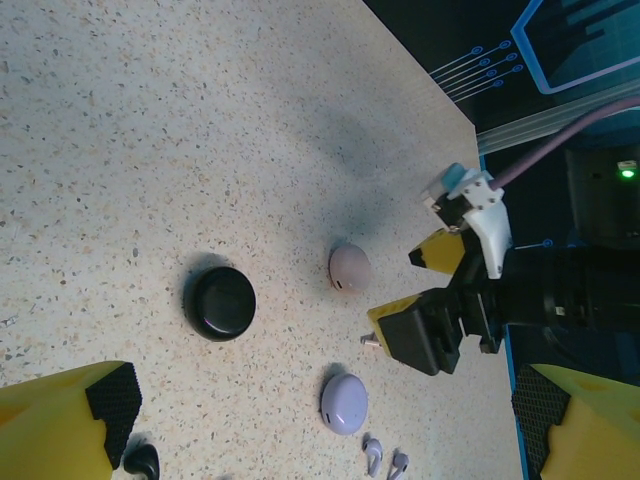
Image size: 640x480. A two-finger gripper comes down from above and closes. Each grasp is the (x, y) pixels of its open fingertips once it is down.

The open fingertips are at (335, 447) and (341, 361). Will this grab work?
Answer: Yes

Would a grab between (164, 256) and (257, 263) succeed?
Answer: No

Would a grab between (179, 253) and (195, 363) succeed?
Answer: No

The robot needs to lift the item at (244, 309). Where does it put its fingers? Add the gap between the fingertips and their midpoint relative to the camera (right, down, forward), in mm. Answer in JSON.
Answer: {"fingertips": [[209, 253], [220, 357]], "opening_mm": 70, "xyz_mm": [-70, 44, 260]}

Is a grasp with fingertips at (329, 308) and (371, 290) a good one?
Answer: No

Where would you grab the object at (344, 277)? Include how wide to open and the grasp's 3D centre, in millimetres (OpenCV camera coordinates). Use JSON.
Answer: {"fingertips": [[339, 235], [352, 307]], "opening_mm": 71, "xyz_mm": [26, 31, 381]}

